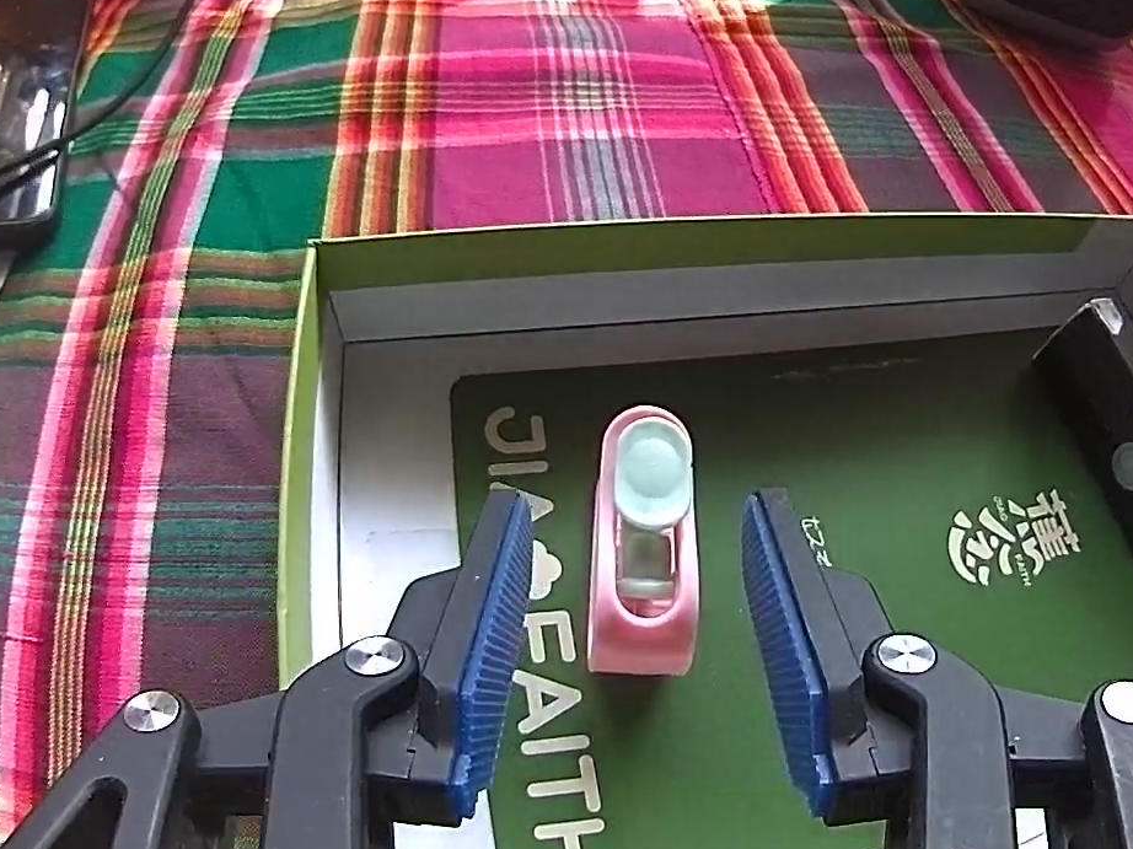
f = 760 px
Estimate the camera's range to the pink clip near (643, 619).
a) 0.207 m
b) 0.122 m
b
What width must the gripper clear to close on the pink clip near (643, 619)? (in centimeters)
1.9 cm.
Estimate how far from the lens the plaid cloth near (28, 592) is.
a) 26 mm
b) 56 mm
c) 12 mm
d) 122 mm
d
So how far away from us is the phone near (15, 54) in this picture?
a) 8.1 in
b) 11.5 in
a
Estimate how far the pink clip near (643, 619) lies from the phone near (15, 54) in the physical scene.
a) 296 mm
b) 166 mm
a
